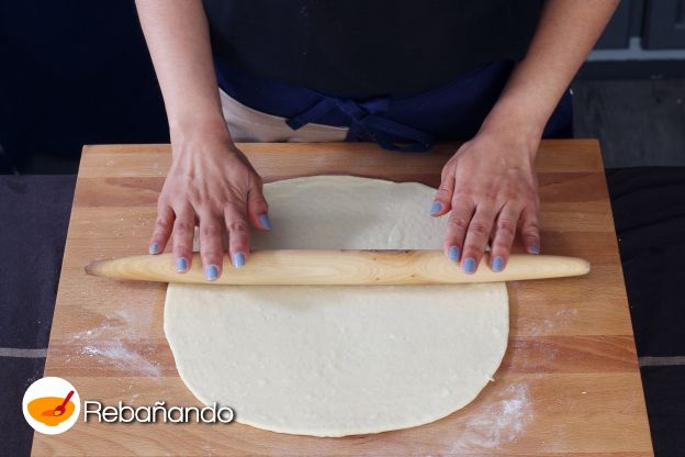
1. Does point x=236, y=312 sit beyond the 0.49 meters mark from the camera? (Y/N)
Y
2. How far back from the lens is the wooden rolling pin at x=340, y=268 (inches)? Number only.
43.7
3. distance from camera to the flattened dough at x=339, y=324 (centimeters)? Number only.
111.5
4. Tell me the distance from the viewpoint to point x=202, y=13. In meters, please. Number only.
1.167
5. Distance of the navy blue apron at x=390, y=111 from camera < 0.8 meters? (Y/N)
N
